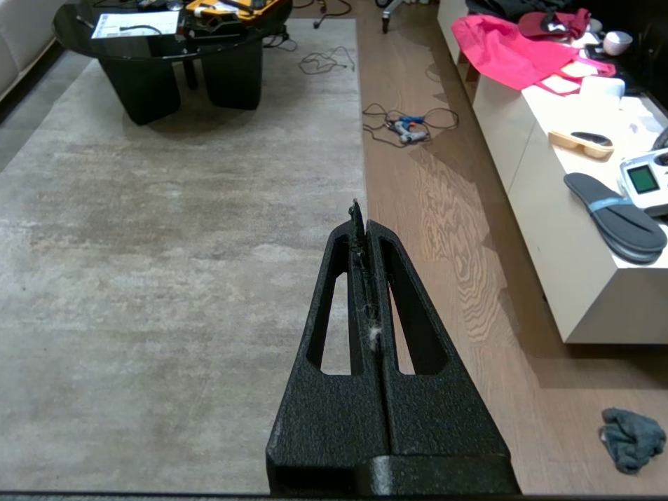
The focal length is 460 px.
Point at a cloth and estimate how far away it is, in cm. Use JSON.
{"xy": [631, 438], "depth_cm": 101.7}
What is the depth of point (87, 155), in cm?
181.9
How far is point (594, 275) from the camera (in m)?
0.984
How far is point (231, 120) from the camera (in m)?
1.986
